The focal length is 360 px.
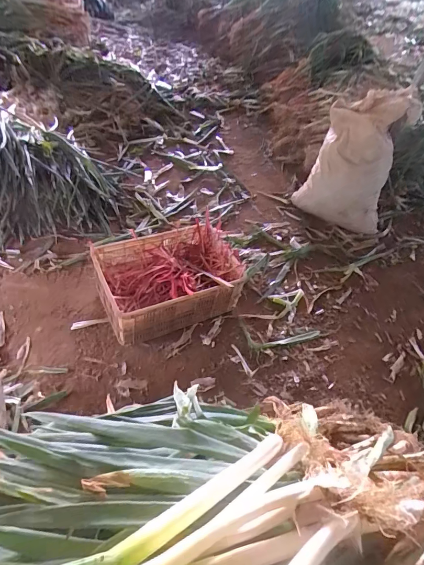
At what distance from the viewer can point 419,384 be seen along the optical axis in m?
1.572

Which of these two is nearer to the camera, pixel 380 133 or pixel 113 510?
pixel 113 510

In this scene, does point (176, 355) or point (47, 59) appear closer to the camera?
point (176, 355)

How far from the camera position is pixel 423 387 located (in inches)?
61.57

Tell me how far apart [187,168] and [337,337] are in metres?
1.450

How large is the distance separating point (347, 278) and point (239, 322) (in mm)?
671

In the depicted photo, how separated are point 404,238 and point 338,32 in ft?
4.480

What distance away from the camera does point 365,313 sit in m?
1.777

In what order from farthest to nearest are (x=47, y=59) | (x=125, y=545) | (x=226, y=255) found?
(x=47, y=59), (x=226, y=255), (x=125, y=545)

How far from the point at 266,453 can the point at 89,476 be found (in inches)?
10.24

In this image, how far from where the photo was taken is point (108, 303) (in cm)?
147.9

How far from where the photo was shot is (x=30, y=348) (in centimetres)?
146.2

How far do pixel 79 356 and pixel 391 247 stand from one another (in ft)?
5.905

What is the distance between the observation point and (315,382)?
5.031 ft

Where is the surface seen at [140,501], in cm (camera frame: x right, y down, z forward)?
(-9.7, 29.6, 48.4)

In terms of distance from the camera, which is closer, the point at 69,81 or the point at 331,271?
the point at 331,271

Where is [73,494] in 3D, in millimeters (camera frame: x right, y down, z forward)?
(-183, 280, 472)

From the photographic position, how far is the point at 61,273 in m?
1.705

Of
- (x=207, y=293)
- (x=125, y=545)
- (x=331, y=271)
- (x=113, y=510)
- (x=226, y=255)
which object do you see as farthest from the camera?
(x=331, y=271)

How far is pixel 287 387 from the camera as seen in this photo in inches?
59.63

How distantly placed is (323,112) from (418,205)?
876mm

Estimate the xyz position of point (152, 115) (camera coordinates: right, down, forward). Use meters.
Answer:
(-0.438, -1.222, 2.614)

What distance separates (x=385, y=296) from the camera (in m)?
1.825
